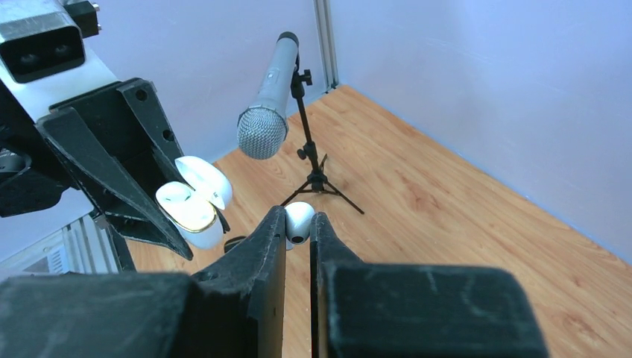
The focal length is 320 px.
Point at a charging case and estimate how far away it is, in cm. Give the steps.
Location: (187, 201)
Opposite edges: (179, 232), (217, 169)
Size in the image = sqrt((217 - 179)**2 + (232 - 169)**2) = 74 px
Real size ~ 4.5 cm
Distance from the camera = focal length * real size / size in the image = 320 * 4.5 / 74 = 19.5 cm
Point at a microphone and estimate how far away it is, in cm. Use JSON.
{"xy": [261, 122], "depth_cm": 28.8}
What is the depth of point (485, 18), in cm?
50.9
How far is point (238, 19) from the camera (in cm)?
72.9
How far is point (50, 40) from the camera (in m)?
0.18
